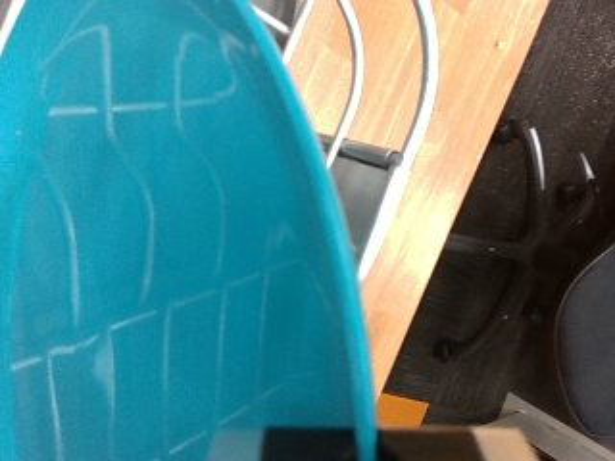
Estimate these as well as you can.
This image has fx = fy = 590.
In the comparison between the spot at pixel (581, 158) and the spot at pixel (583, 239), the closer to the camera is the spot at pixel (581, 158).
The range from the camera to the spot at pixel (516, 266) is 5 feet.
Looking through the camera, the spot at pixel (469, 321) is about 5 feet away.
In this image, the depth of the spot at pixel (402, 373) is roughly 5 feet.
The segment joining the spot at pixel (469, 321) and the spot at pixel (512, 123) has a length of 2 feet.
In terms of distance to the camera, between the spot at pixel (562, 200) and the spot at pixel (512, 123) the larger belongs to the spot at pixel (562, 200).
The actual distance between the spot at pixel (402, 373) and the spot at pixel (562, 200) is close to 2 feet.
